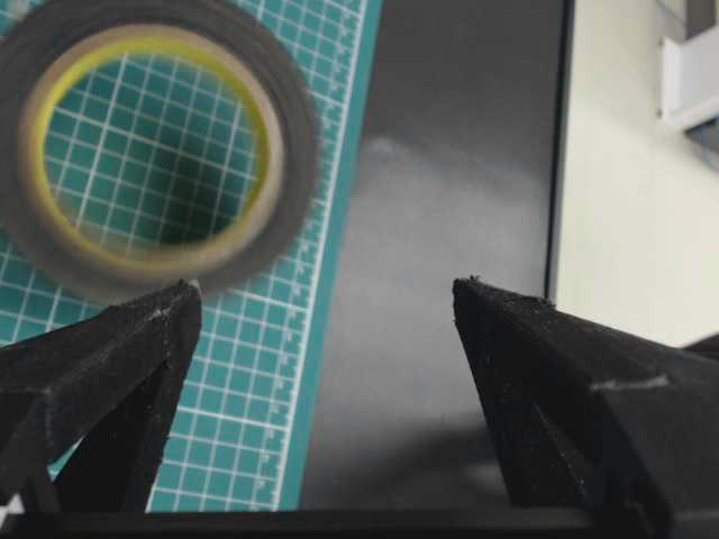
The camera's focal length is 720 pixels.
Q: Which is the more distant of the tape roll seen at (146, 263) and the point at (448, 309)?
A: The point at (448, 309).
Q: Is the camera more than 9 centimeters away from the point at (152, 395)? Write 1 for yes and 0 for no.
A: 1
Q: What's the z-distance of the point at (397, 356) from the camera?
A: 32.6 centimeters.
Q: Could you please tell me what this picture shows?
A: The picture shows a roll of tape on a green gridded cutting mat, seen between the two black jaws of a gripper over a dark surface.
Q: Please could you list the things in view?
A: A tape roll, a green cutting mat, a dark surface, a pale cream surface, a white object at the upper right edge and two black gripper jaws are in view.
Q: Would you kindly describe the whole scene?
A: A roll of dark tape with a yellow inner ring is at the upper left, over a green cutting mat marked with a white grid. To the right of the mat is a smooth dark surface, with a pale cream area beyond it at the upper right. Two black gripper jaws reach in from the lower left and lower right.
